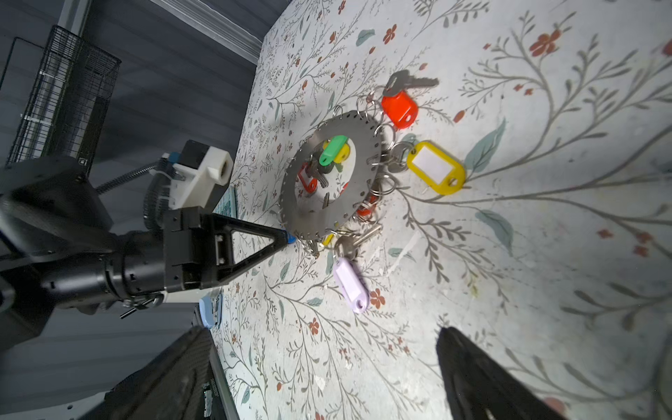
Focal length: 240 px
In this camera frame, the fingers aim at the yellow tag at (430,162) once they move up.
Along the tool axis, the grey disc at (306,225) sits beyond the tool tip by 16 cm.
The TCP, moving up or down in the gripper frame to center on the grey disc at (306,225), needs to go 5 cm down.
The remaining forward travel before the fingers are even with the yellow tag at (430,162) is 10 cm.
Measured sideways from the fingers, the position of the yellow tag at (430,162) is 8 cm right.
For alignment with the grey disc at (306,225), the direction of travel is left.
